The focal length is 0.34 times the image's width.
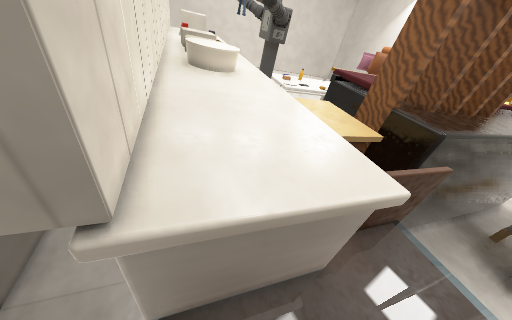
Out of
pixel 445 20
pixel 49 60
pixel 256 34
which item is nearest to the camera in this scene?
pixel 49 60

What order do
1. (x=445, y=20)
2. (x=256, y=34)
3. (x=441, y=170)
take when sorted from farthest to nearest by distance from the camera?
1. (x=256, y=34)
2. (x=445, y=20)
3. (x=441, y=170)

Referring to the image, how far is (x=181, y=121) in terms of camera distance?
45.4 centimetres

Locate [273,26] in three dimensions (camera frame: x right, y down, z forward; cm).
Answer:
(15.6, -119.3, 168.4)

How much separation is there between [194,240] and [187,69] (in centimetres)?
80.1

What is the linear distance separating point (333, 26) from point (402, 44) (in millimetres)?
6623

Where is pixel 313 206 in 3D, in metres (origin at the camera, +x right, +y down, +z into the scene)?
(0.096, 0.078, 0.315)

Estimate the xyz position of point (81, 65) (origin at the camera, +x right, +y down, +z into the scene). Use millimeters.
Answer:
(-151, -82, 163)

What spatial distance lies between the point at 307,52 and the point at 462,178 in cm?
640.2

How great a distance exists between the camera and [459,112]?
4.464 ft

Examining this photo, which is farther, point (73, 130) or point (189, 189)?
point (189, 189)

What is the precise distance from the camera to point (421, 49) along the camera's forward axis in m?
0.899

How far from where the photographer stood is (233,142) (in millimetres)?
424

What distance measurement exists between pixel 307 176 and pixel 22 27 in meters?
0.375

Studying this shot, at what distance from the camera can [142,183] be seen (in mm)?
281

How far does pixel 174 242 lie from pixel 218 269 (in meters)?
0.178

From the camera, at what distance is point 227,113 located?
0.544m

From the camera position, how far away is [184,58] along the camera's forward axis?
99.3cm

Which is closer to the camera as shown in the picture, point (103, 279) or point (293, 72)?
point (103, 279)

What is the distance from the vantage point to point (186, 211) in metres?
0.258

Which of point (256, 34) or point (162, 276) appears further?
point (256, 34)

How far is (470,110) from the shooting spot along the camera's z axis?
1327 millimetres

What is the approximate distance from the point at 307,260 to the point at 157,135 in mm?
488
